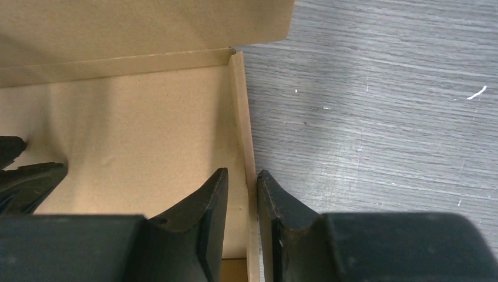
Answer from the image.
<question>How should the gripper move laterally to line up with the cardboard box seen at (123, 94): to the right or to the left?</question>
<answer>Left.</answer>
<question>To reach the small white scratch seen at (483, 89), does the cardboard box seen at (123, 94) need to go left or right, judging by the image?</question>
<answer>Right.</answer>
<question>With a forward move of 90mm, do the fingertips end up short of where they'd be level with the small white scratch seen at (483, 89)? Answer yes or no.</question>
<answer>No.</answer>
